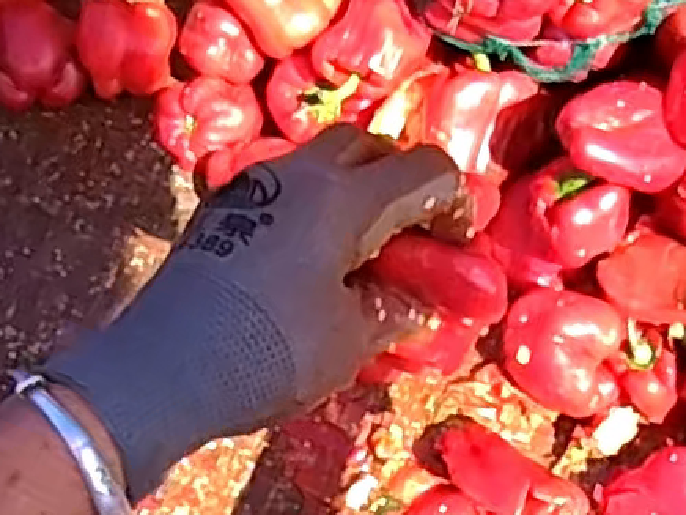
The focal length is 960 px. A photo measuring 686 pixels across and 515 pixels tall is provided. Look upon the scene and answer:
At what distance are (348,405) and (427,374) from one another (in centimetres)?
6.9

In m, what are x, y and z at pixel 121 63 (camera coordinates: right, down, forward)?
(-0.199, -0.174, 0.879)

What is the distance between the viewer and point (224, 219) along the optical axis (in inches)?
12.25

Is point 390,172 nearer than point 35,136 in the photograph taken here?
Yes

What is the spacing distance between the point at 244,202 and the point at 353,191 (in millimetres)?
36

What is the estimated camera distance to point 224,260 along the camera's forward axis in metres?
0.299

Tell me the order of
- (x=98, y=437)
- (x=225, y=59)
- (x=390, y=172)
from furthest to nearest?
1. (x=225, y=59)
2. (x=390, y=172)
3. (x=98, y=437)

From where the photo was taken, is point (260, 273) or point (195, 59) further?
point (195, 59)

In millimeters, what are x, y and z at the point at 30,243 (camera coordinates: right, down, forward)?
(-276, -12, 857)

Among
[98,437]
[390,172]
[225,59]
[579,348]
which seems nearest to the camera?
[98,437]

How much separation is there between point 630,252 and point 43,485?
1.852 ft

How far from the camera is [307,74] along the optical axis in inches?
32.33

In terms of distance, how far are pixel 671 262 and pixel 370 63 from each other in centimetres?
27.4

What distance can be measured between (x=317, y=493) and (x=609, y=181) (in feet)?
1.038

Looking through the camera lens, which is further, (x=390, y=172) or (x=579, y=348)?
(x=579, y=348)

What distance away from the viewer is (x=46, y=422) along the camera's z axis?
10.66 inches

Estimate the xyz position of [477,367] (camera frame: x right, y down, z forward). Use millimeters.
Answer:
(109, 89, 774)

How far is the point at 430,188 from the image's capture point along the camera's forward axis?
0.319 metres

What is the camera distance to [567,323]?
0.718 m

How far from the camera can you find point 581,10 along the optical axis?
692mm

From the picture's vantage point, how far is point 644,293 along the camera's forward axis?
71.9 centimetres

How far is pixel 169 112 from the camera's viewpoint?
2.851ft

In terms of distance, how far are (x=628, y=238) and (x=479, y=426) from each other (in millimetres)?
186
